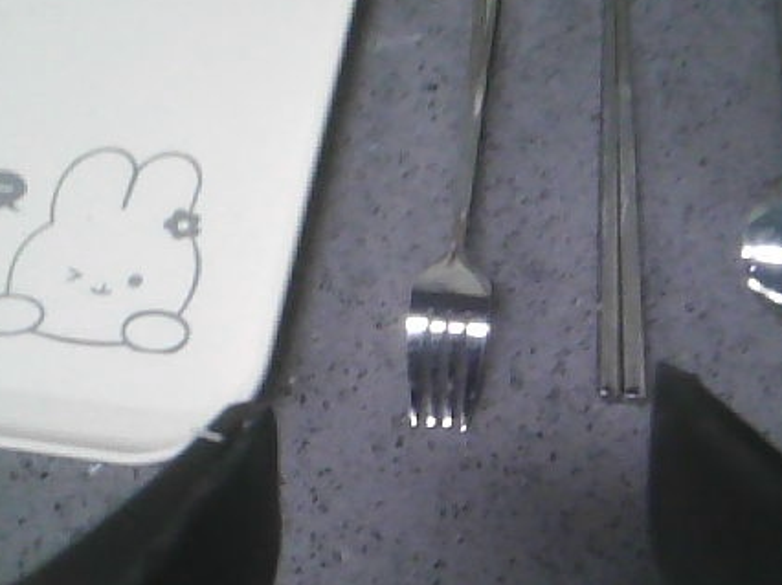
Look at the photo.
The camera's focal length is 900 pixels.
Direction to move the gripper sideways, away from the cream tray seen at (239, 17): right.
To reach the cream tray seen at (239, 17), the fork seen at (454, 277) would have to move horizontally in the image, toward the left.
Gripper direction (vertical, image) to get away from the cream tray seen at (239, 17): down.
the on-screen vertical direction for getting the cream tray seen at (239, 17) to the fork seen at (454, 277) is down
